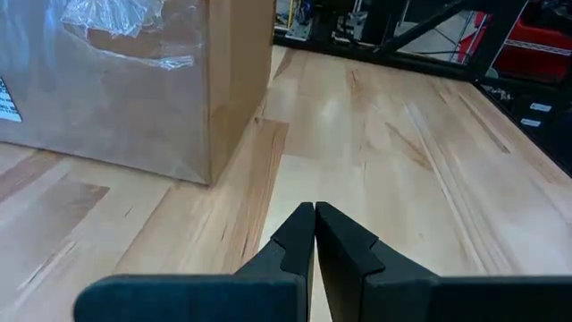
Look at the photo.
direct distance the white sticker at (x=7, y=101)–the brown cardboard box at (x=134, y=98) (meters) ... 0.110
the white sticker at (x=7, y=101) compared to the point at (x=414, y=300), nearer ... point at (x=414, y=300)
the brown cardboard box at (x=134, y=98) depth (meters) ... 0.222
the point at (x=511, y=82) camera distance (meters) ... 0.632
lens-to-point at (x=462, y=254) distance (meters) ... 0.232
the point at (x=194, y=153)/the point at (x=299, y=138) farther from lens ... point at (x=299, y=138)
